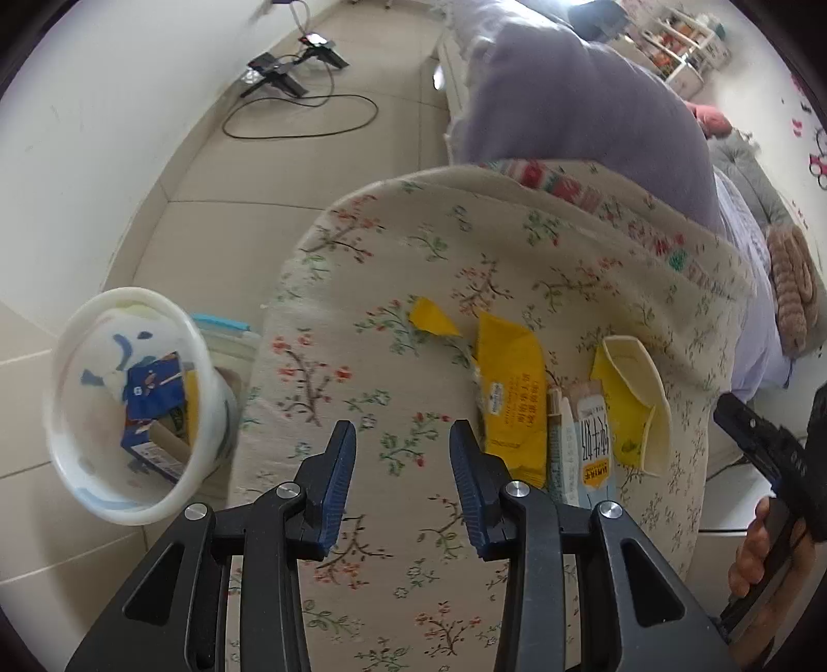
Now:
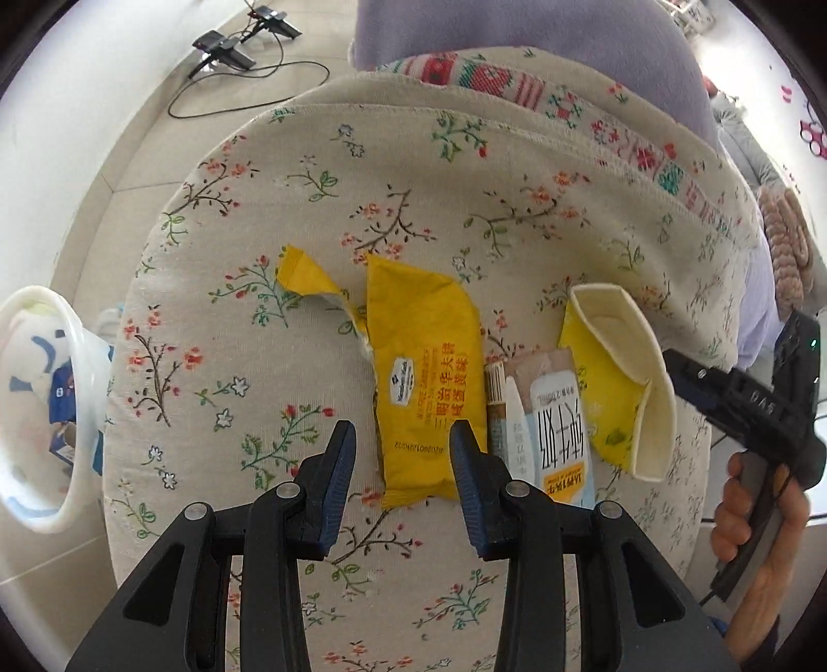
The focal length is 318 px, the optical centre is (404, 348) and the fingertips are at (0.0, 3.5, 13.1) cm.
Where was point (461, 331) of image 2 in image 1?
[534, 366]
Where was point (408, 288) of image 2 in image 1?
[502, 335]
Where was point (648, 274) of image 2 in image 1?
[657, 327]
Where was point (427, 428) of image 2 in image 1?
[510, 430]
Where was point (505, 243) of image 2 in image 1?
[559, 302]
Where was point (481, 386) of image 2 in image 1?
[545, 403]
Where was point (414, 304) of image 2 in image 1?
[505, 346]
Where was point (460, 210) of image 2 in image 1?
[531, 277]
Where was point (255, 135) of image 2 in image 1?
[385, 199]
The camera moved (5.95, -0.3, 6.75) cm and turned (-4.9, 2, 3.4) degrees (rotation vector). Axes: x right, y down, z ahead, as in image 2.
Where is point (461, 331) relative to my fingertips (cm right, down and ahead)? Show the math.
Match in image 1: (534, 366)
Lens distortion: too large to triangulate
Estimated depth ~ 15.6 cm
Right of the camera = (x - centre x) * depth / focal length = (461 - 404) * 15.6 / 318 = 2.8 cm
Down from the camera = (y - centre y) * depth / focal length = (331 - 348) * 15.6 / 318 = -0.8 cm
From the fingertips = (right, down, depth) - fingertips = (2.8, -0.8, 15.6) - (0.0, 3.5, 13.1) = (2.8, -4.3, 2.5) cm
Would closing now pinch that exact spot? no
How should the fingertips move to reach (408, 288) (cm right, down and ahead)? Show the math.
Match in image 1: (502, 335)
Lens distortion: small
With the camera's turn undone = (502, 335) rotated by (4.9, -2, -3.4) degrees = (489, 302)
Disparity in x = 489 - 408 = 81 px
Pixels from centre = 489 - 404 = 85 px
Depth = (focal length * move right - pixels from centre * move ahead) / disparity = (318 * 5.95 - 85 * 6.75) / 81 = (1892.1 - 573.75) / 81 = 1318.35 / 81 = 16.3 cm
Right of the camera = (x - centre x) * depth / focal length = (408 - 404) * 16.3 / 318 = 0.2 cm
Down from the camera = (y - centre y) * depth / focal length = (288 - 348) * 16.3 / 318 = -3.1 cm
From the fingertips = (right, down, depth) - fingertips = (0.2, -3.1, 16.3) - (0.0, 3.5, 13.1) = (0.2, -6.6, 3.2) cm
Would closing now pinch that exact spot? no
